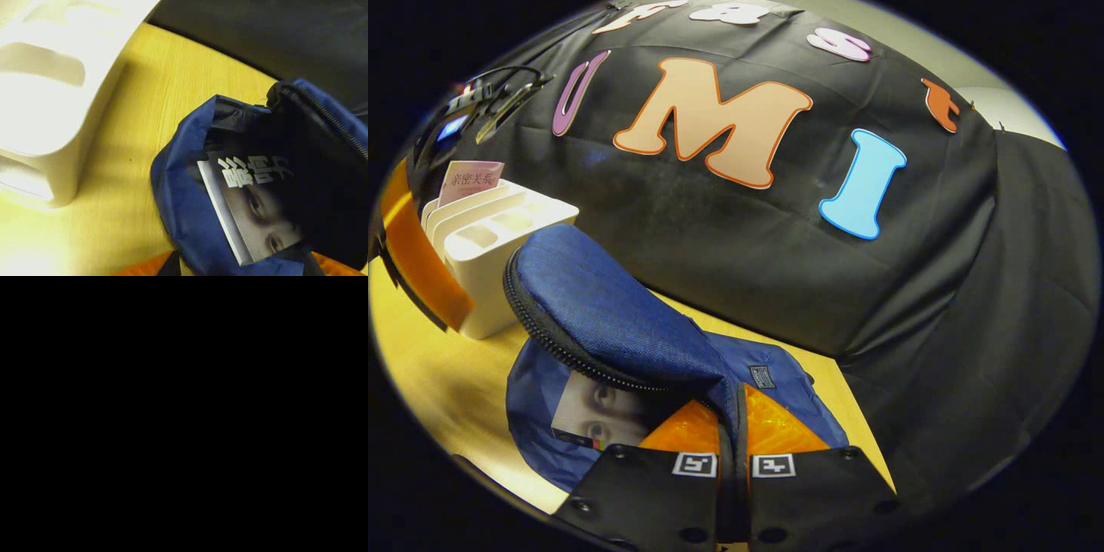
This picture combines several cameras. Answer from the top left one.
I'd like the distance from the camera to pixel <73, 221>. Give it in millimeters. From where the picture was taken, pixel <73, 221> is about 220 millimeters away.
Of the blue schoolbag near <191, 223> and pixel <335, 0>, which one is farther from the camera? Of pixel <335, 0> and the blue schoolbag near <191, 223>, the one farther from the camera is pixel <335, 0>.
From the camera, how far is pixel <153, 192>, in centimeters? Along the camera's viewing axis, pixel <153, 192> is 26 centimeters out.
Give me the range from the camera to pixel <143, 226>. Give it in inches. The camera sees pixel <143, 226> at a depth of 10 inches.
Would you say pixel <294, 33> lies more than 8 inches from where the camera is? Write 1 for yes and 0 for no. 1
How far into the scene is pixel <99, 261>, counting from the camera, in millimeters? Measured from the camera, pixel <99, 261> is 209 millimeters away.
